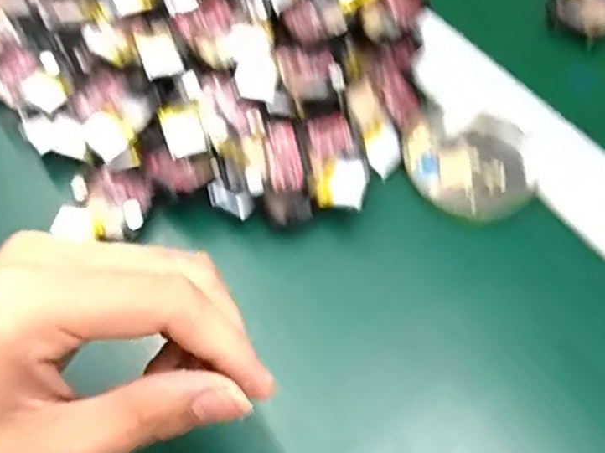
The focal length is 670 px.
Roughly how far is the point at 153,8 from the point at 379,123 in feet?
0.450

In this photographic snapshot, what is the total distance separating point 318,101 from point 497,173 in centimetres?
9.7

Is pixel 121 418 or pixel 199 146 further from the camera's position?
pixel 199 146

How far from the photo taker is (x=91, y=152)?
0.325 m

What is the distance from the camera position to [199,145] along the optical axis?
1.058ft

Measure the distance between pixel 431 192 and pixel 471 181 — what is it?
2.1 centimetres

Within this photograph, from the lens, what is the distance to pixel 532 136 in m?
0.351

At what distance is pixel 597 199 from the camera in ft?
1.095

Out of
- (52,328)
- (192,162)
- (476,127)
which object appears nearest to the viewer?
(52,328)

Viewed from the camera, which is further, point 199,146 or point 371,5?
point 371,5

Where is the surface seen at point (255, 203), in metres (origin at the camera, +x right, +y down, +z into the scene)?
(-0.022, -0.011, 0.311)

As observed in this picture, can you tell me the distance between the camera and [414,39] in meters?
0.371

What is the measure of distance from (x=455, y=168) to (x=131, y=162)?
0.162m

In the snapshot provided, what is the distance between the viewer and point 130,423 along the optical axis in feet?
0.605

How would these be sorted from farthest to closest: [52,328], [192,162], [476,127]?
[476,127]
[192,162]
[52,328]

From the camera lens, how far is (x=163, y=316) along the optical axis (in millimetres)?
182

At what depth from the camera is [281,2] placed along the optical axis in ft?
1.226

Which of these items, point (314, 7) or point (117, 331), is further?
point (314, 7)

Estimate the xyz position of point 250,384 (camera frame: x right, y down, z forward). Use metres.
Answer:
(-0.015, 0.047, 0.196)

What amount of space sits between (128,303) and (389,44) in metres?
0.248

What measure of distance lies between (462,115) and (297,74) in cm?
9.3

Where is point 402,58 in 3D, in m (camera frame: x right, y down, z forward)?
(0.055, -0.093, 0.370)

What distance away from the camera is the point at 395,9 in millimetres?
383
